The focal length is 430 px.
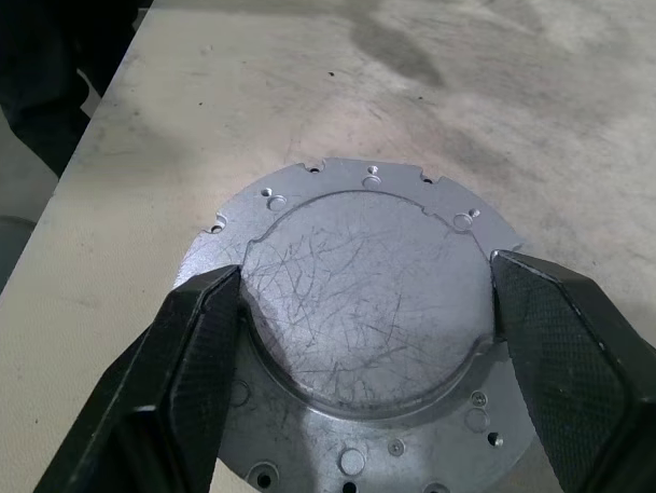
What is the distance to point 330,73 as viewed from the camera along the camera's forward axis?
21.2cm

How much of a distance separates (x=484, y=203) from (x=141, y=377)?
9.2 cm

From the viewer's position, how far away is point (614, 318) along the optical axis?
0.07 m

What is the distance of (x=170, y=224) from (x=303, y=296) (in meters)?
0.09

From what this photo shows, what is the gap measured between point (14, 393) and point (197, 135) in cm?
11.9

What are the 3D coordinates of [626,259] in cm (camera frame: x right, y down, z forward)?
(10.4, 0.4, 14.5)

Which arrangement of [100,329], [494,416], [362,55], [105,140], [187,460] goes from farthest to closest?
[362,55] → [105,140] → [100,329] → [494,416] → [187,460]

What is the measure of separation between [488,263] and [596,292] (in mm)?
30

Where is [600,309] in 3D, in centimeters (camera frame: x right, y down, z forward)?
(4.5, 1.0, 6.9)

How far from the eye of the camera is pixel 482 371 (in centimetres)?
9.0

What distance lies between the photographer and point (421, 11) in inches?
9.59

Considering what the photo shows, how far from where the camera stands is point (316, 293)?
0.10m

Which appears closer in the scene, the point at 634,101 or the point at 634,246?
the point at 634,246

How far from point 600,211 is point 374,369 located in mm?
123

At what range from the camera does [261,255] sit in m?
0.10

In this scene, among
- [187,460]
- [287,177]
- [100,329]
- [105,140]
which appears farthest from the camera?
[105,140]

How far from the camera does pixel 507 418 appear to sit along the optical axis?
86 mm

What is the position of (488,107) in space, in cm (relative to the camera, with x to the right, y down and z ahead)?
(7.5, -6.5, 19.5)

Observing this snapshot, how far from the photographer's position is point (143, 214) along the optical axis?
166 millimetres

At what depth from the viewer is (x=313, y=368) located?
0.09 m

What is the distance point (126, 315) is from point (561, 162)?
0.18 m

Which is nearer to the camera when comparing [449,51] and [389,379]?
[389,379]
